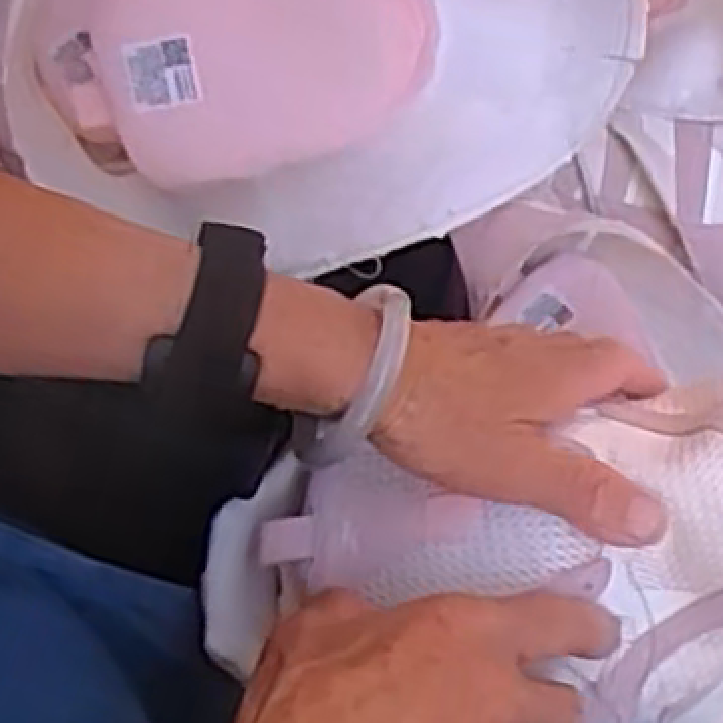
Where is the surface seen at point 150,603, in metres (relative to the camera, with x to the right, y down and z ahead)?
(-0.080, 0.092, 0.490)

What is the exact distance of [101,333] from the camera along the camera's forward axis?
38.8 centimetres

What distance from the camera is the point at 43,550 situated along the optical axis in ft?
1.533

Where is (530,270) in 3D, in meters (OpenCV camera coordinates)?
(0.088, -0.047, 0.637)

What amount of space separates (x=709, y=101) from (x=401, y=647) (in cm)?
39.8

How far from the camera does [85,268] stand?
380mm

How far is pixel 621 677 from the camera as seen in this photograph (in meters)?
0.449

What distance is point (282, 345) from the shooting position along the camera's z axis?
0.396 metres

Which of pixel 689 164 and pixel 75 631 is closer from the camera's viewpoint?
pixel 75 631

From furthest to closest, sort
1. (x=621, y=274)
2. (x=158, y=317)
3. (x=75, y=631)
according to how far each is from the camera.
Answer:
(x=621, y=274) → (x=75, y=631) → (x=158, y=317)

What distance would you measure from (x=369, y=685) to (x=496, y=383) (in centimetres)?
11.4

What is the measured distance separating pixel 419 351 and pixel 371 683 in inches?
4.55

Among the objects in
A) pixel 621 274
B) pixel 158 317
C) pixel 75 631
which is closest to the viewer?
pixel 158 317

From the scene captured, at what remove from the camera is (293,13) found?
0.455 m

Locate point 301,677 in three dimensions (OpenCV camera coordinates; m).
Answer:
(-0.016, 0.088, 0.354)

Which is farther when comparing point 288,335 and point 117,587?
point 117,587

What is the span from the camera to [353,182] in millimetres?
461

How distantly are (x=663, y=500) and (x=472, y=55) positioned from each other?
0.180 meters

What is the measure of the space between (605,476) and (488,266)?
19.1cm

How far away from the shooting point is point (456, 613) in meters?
0.382

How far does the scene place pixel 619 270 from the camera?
627mm

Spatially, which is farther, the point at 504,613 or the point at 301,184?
the point at 301,184
